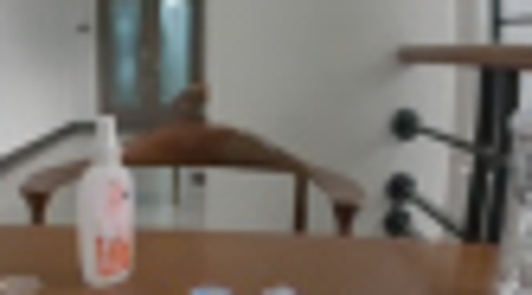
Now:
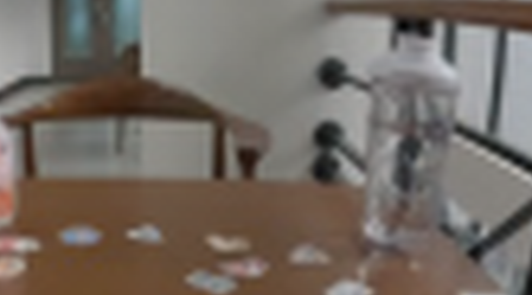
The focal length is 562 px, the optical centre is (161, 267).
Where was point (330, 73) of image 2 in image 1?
[403, 125]
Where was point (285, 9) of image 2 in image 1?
[358, 58]
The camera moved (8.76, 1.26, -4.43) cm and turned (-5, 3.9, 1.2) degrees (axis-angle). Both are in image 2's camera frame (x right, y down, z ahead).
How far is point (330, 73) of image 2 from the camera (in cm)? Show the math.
In image 1: (403, 125)
Lens distortion: too large to triangulate
Depth ~ 145.9 cm
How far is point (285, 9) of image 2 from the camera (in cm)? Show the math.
In image 1: (358, 58)
Lens distortion: too large to triangulate
Depth ~ 142.7 cm
